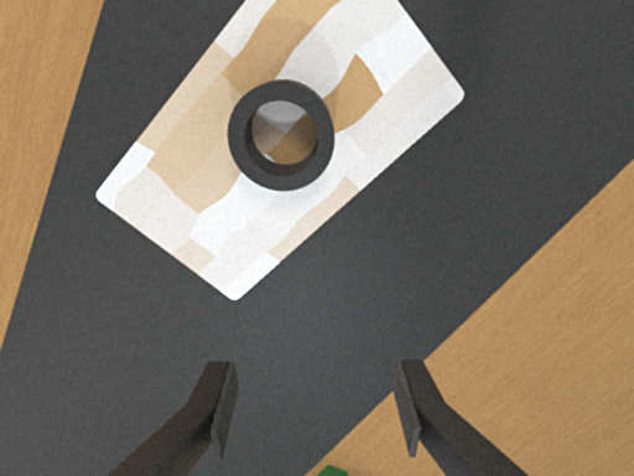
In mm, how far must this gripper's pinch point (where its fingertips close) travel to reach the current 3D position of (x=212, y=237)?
380

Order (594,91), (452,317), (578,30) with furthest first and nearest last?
(452,317)
(594,91)
(578,30)

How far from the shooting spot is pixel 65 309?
20.50 inches

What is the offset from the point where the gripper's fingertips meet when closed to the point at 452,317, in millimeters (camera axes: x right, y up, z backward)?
(204, -76, -416)

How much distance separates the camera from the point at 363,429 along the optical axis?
179.2 cm

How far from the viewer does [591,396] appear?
1686 millimetres

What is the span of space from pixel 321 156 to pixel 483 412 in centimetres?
184.8

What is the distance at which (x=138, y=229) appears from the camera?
1.517ft

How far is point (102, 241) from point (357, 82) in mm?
382

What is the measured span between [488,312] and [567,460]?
1.20m

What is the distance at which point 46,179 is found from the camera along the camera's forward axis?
46.97 inches

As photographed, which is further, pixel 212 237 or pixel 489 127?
pixel 212 237

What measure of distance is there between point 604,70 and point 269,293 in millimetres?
476

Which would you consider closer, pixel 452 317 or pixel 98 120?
pixel 98 120

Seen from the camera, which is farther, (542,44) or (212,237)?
(212,237)

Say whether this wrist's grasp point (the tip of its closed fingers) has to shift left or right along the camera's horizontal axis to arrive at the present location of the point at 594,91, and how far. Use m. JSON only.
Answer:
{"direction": "right", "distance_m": 0.306}

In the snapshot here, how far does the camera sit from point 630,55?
372 mm

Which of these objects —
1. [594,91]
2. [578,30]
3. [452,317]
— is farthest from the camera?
[452,317]

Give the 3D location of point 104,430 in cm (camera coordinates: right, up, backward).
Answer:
(-38.9, -35.3, -64.7)

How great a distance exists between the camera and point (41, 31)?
99.8 cm

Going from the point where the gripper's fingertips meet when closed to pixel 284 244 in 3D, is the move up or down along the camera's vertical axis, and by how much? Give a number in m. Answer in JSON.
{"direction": "up", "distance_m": 0.035}

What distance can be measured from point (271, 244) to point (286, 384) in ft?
0.88

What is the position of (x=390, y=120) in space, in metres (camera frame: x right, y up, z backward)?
(0.084, 0.133, -0.400)

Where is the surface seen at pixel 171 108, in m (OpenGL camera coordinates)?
(-0.162, 0.144, -0.393)

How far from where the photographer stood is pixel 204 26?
1.178ft

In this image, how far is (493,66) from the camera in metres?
0.38

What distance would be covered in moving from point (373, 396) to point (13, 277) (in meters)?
1.49
